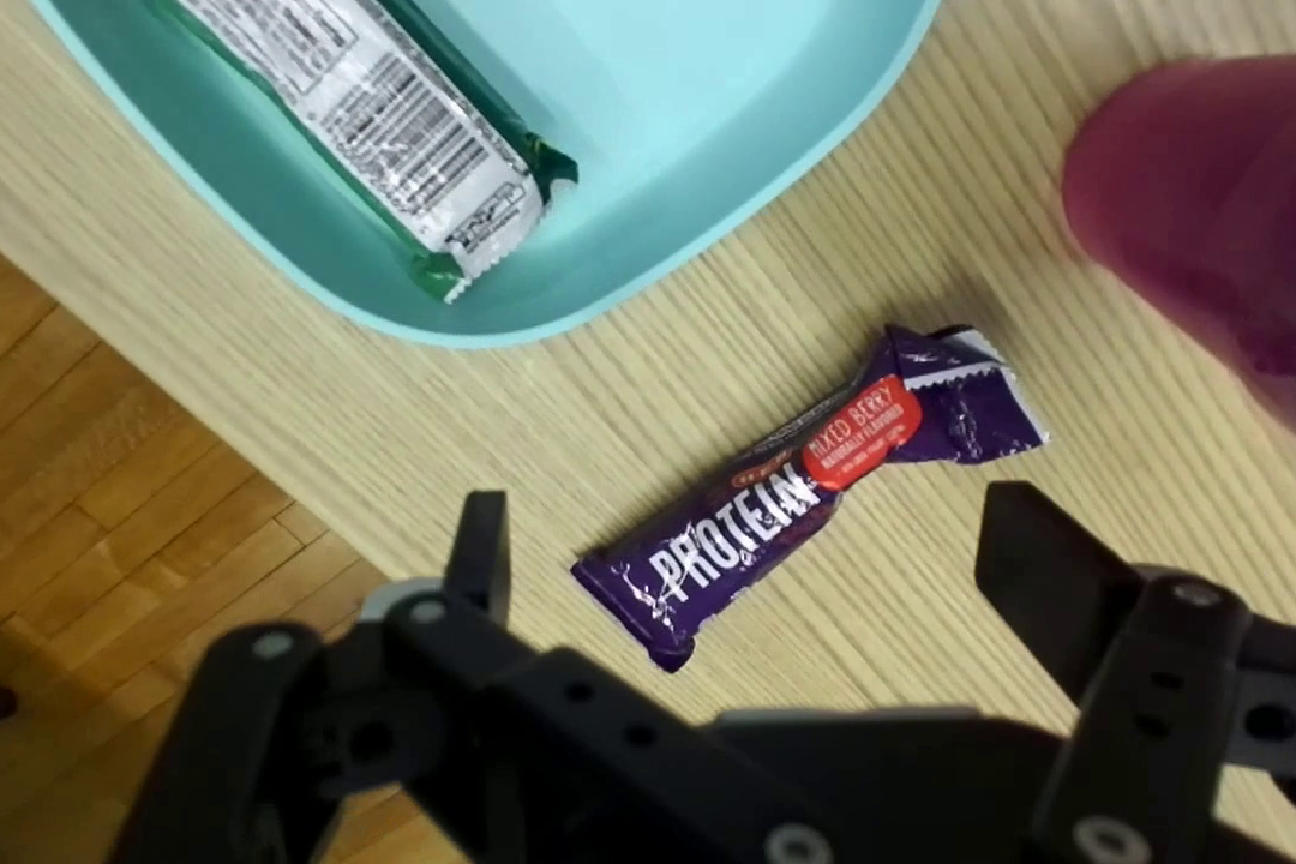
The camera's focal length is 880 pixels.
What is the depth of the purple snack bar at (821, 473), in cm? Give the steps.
Actual size ≈ 14.0 cm
Edges: (605, 607), (1002, 362)
Size in pixels = sqrt((1002 - 605)^2 + (607 - 362)^2) = 467 px
Distance from the camera = focal length * actual size / size in pixels = 880 * 14.0 / 467 = 26.4 cm
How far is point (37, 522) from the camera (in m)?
1.150
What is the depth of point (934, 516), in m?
0.294
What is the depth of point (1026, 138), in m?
0.238
